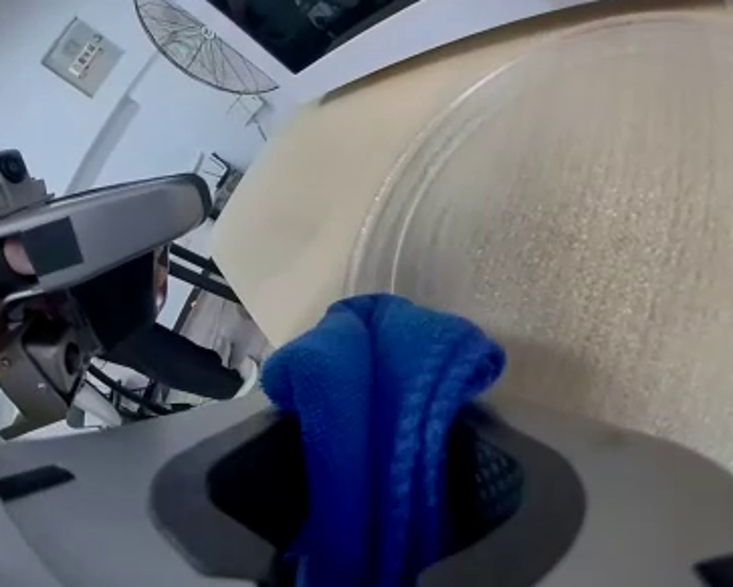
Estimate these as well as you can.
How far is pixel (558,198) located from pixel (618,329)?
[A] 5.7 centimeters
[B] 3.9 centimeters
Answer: [A]
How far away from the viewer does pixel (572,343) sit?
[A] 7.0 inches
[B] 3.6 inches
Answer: [B]
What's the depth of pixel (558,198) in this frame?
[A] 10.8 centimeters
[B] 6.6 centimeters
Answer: [A]
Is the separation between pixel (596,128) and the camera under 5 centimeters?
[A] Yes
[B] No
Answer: [B]
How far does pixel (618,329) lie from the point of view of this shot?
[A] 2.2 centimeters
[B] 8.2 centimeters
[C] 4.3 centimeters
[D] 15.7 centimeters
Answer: [B]
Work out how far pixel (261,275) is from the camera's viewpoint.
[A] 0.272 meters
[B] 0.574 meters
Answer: [A]
